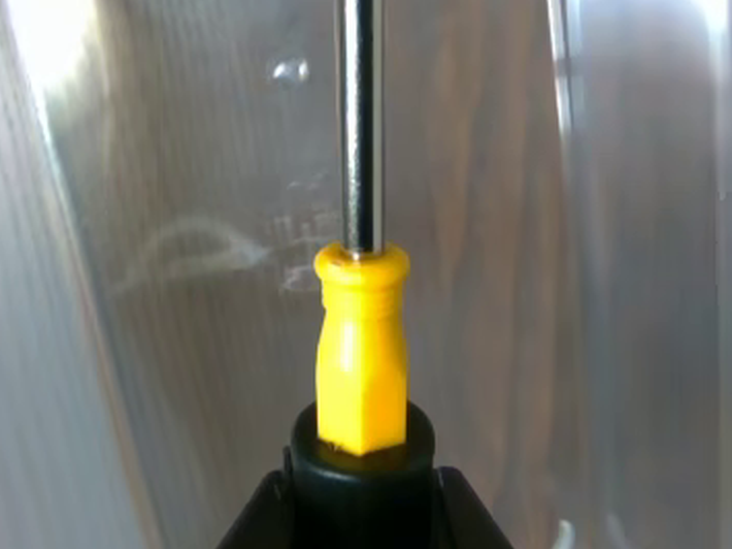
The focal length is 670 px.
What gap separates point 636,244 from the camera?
0.216m

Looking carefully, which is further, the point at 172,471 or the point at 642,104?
the point at 172,471

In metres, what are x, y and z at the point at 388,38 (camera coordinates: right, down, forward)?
(0.007, -0.070, 0.199)

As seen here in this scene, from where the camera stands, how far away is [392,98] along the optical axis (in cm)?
20.4

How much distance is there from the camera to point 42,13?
0.650 feet

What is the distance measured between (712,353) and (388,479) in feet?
0.612

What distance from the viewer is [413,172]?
0.210 metres

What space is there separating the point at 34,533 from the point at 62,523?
0.012 metres

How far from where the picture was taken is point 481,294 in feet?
0.723

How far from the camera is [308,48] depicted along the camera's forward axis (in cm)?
20.0

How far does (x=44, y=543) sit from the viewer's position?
0.811 feet

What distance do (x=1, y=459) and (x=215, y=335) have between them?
9.5 cm

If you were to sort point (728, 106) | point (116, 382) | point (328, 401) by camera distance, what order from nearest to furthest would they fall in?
point (328, 401), point (728, 106), point (116, 382)

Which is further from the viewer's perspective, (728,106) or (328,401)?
(728,106)

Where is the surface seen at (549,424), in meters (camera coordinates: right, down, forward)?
(0.064, 0.052, 0.233)

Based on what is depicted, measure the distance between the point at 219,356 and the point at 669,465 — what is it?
0.162 m

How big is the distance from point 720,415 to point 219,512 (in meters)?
0.180

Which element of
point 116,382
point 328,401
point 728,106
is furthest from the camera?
point 116,382

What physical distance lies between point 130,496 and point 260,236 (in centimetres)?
11.0

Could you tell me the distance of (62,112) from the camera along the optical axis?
0.675 ft

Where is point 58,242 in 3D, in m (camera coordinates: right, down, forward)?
(-0.101, -0.010, 0.217)

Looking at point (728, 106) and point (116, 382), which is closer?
point (728, 106)

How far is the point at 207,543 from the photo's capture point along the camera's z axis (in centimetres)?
24.6
